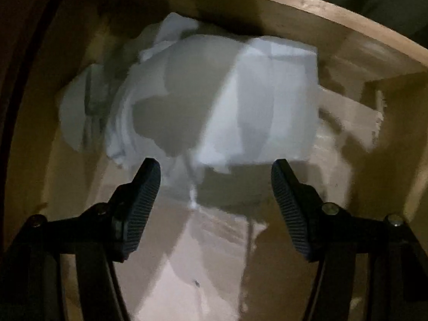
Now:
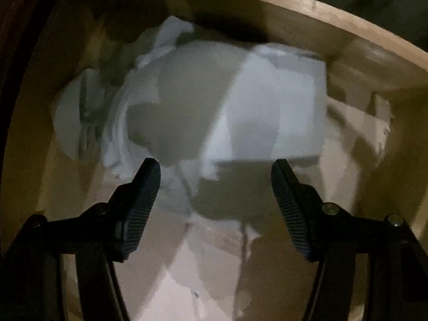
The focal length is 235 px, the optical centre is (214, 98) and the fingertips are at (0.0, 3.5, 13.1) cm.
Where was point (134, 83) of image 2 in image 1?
[138, 76]
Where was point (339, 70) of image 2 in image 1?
[332, 62]
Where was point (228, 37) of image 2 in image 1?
[226, 31]
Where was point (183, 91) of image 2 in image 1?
[183, 82]
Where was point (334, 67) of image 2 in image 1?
[328, 59]
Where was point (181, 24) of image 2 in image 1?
[183, 20]
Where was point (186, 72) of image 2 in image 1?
[185, 65]
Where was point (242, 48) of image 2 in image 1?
[238, 41]
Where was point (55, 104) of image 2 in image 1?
[60, 99]
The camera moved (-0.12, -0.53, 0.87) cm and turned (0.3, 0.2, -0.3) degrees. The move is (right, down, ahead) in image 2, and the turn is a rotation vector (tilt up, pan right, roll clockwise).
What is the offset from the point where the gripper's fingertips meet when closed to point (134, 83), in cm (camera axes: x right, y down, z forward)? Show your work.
Same point in image 1: (138, 76)
Lens distortion: small
With the camera's turn undone = (138, 76) rotated by (-0.3, -0.2, 0.3) degrees = (137, 77)
Shift in y = 77 − 83 = -6 px, too small to triangulate
Estimated depth ≈ 15.4 cm
Right of the camera ≈ -5.5 cm
Down from the camera ≈ -1.0 cm
Offset = (right, down, depth) − fingertips = (-5.5, -1.0, 15.4) − (0.0, 3.5, 13.1) = (-5.5, -4.5, 2.3) cm
Is that point where the fingertips would close? no
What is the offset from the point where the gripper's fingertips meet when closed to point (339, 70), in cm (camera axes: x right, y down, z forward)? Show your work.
Same point in image 1: (332, 62)
Lens distortion: too large to triangulate
Estimated depth ≈ 14.1 cm
Right of the camera ≈ 8.3 cm
Down from the camera ≈ -1.8 cm
Offset = (right, down, depth) − fingertips = (8.3, -1.8, 14.1) − (0.0, 3.5, 13.1) = (8.3, -5.3, 1.0) cm
Is that point where the fingertips would close? no
